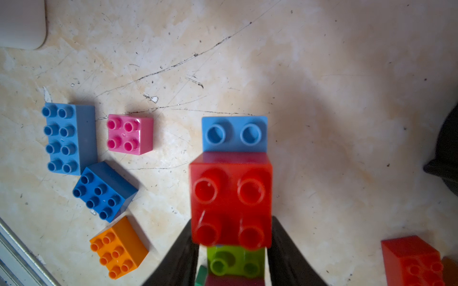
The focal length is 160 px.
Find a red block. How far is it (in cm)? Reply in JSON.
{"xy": [229, 177], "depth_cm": 6.2}
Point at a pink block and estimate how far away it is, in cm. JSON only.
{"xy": [129, 130], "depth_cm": 14.3}
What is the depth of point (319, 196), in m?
0.155
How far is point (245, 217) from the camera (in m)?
0.064
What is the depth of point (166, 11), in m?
0.148
